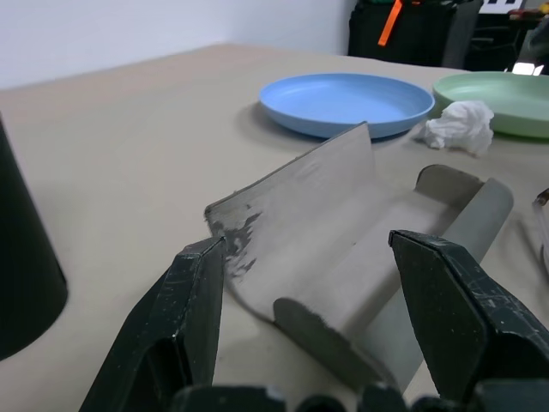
Question: Work out which of the spot at column 413, row 142 and the spot at column 400, row 91 is closer to the camera. Format: JSON
Answer: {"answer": "spot at column 413, row 142"}

Question: Who's closer to the camera, the spot at column 389, row 362 or the spot at column 480, row 212? Format: JSON
Answer: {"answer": "spot at column 389, row 362"}

Question: Camera distance of the spot at column 363, row 247? Answer in inches. Format: JSON
Answer: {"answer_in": 7.6}

